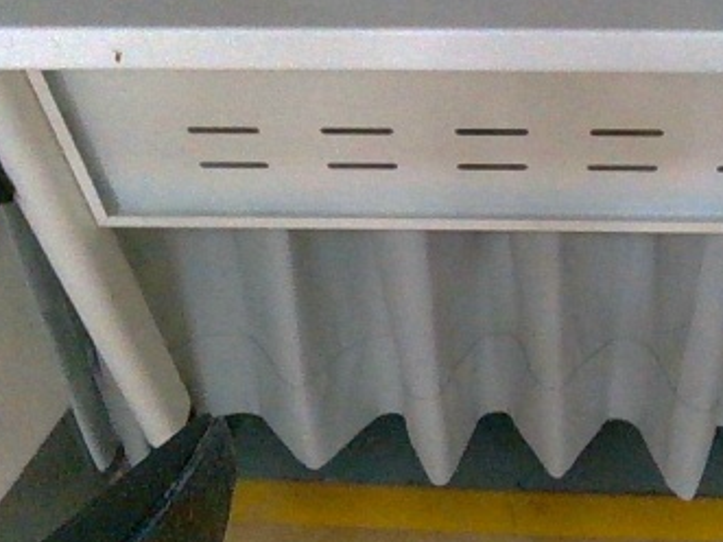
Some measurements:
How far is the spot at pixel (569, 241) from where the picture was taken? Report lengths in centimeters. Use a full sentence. The camera's distance to the spot at pixel (569, 241) comes out to 66.8 cm.
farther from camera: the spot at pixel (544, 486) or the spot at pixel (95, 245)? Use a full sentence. When the spot at pixel (544, 486) and the spot at pixel (95, 245) are compared by camera distance, the farther is the spot at pixel (544, 486).
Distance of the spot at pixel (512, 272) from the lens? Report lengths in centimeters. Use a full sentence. The spot at pixel (512, 272) has a depth from the camera of 69.8 cm.
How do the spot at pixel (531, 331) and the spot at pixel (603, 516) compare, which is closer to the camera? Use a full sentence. In the depth comparison of the spot at pixel (531, 331) and the spot at pixel (603, 516), the closer one is the spot at pixel (531, 331).
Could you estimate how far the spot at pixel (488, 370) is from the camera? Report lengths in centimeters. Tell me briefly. The depth of the spot at pixel (488, 370) is 75.4 cm.
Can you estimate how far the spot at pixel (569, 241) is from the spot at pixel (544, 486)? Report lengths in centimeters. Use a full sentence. The distance separating the spot at pixel (544, 486) and the spot at pixel (569, 241) is roughly 28.3 cm.
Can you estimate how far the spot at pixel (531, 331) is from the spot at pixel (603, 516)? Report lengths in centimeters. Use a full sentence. The vector from the spot at pixel (603, 516) to the spot at pixel (531, 331) has a length of 24.6 cm.
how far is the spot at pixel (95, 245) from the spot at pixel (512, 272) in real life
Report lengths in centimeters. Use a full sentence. The Euclidean distance from the spot at pixel (512, 272) to the spot at pixel (95, 245) measures 31.0 cm.
